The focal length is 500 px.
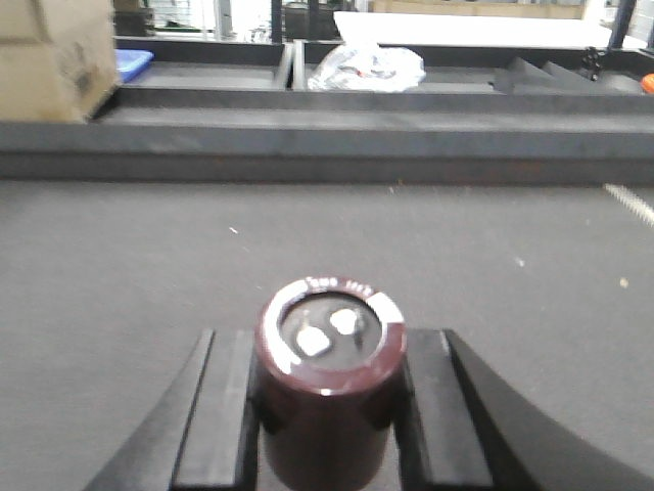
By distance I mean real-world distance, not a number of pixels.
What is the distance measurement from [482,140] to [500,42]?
129.2 centimetres

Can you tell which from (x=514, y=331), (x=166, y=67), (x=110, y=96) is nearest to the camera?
(x=514, y=331)

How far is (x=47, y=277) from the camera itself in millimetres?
482

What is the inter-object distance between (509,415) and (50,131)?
0.64 metres

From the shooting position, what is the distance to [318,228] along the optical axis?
0.57 meters

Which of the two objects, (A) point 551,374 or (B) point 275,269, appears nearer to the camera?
(A) point 551,374

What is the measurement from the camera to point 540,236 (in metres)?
0.58

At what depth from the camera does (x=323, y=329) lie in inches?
4.42

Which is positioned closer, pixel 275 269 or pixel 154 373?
pixel 154 373

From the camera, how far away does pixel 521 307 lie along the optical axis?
47.2 centimetres

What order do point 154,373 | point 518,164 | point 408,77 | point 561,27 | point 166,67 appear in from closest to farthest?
point 154,373 → point 518,164 → point 408,77 → point 166,67 → point 561,27

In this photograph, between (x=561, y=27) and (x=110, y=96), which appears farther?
(x=561, y=27)

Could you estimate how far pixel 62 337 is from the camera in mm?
418

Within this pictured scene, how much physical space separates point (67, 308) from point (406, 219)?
0.36 m

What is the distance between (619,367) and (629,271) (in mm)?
155

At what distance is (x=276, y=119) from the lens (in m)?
0.86

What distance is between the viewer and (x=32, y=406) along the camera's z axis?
0.36 m

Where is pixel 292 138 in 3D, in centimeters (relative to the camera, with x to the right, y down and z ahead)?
(-4.1, -11.5, 62.6)

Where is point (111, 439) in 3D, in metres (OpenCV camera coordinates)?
(-0.142, 0.138, 0.339)

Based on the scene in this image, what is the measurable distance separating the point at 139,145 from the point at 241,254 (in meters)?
0.21

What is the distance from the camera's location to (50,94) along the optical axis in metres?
0.63

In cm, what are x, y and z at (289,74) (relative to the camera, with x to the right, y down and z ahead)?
(-9.6, -42.4, 136.1)

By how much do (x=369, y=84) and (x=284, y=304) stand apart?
49.36 inches
